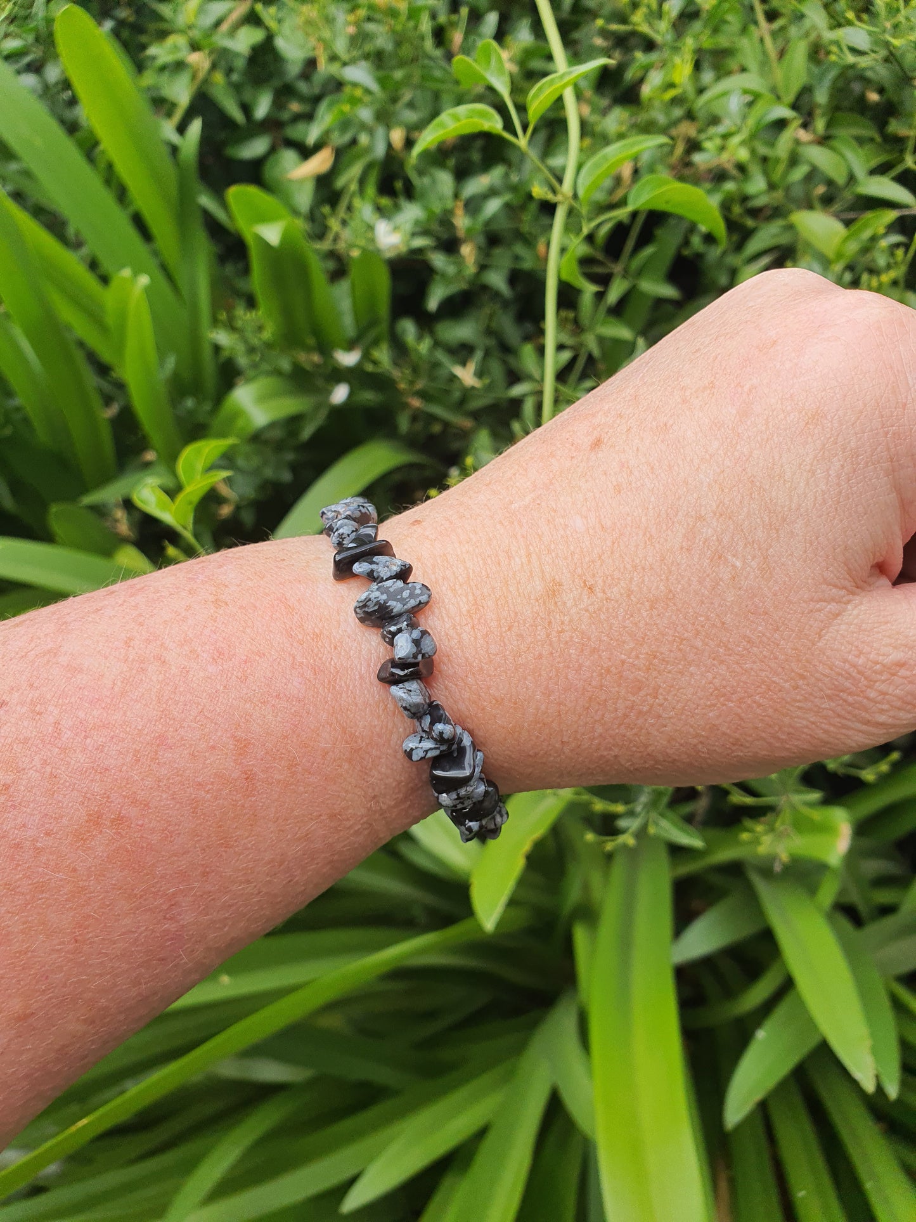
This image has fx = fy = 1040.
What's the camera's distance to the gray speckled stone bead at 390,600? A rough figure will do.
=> 7 inches.
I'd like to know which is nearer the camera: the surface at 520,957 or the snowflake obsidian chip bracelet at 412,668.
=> The snowflake obsidian chip bracelet at 412,668.
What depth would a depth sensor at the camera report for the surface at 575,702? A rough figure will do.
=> 7 inches from the camera.
